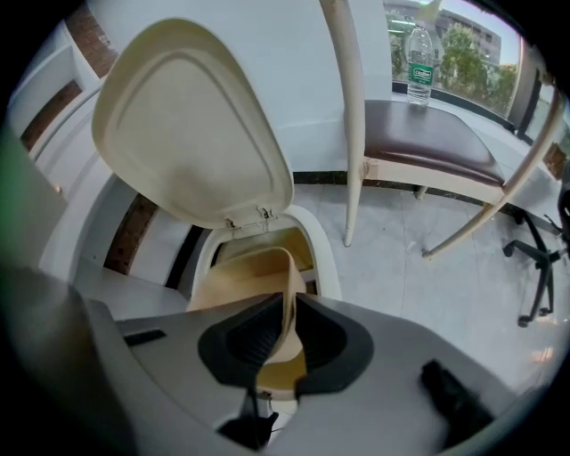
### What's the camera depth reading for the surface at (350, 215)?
13.0 inches

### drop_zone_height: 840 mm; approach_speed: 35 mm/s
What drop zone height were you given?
The drop zone height I was given is 840 mm.

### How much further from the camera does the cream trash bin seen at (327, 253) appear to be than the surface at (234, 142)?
2.2 inches

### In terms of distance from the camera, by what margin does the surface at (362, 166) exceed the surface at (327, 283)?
2.2 inches

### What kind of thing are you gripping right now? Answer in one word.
Container

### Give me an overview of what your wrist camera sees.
A cream bin stands with its lid open, and my gripper has hold of a tan, open container at the bin. To the right is a chair with a dark seat and a plastic bottle near it, by a window with greenery outside. Steps with brown strips are on the left, and the floor is pale and shiny.

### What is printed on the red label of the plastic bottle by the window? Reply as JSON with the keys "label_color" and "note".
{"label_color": "green", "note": "The bottle's label is green, not red, and its print is too small to read."}

